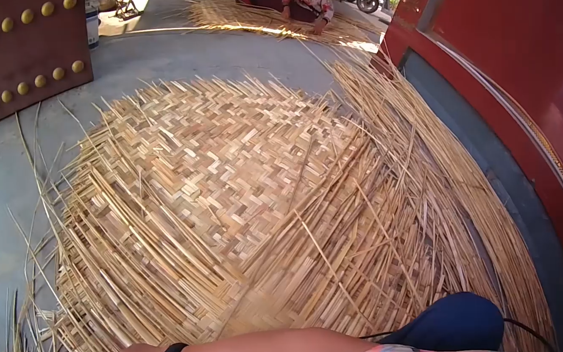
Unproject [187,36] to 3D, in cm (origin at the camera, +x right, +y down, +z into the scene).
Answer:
(-70.9, -103.7, 166.5)

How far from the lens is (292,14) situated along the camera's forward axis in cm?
286.0

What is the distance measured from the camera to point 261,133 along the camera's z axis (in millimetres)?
1004

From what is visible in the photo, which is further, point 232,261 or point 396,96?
point 396,96

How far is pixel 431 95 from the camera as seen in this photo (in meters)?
1.520

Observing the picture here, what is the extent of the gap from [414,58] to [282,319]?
182.9cm

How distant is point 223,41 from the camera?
1.678 meters

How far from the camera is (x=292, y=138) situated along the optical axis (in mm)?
1026

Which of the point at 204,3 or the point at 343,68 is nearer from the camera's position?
the point at 343,68

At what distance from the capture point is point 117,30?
5.476 feet

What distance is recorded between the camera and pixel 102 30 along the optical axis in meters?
1.606

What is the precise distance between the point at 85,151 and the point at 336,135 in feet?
3.324

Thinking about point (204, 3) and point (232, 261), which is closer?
point (232, 261)

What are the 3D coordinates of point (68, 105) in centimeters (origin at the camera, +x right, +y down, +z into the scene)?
(-94.9, -29.6, 84.0)

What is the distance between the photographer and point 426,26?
139.9cm

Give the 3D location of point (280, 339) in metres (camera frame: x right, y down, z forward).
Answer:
(0.000, 0.206, 0.280)

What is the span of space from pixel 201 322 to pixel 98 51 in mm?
1706

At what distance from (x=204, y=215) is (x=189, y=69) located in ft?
2.809

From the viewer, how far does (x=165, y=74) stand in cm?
111.7

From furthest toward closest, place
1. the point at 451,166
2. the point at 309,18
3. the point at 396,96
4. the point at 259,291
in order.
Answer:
1. the point at 309,18
2. the point at 396,96
3. the point at 451,166
4. the point at 259,291

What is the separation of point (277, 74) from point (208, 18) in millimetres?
1421

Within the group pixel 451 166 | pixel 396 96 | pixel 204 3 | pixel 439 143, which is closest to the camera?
pixel 451 166

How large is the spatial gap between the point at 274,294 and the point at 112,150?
2.287 feet
